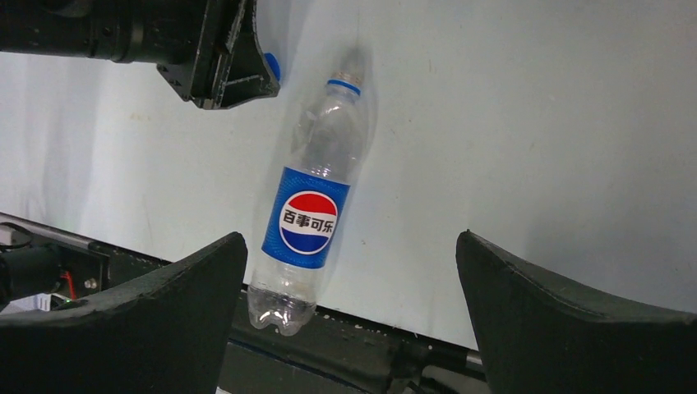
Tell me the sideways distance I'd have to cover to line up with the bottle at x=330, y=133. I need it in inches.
left: 0.7 inches

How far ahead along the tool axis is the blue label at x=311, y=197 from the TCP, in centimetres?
10.1 centimetres

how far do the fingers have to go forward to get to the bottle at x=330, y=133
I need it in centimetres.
16.9 centimetres

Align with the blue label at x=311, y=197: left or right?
left

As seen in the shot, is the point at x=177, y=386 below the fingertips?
yes

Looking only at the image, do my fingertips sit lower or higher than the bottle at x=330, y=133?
lower

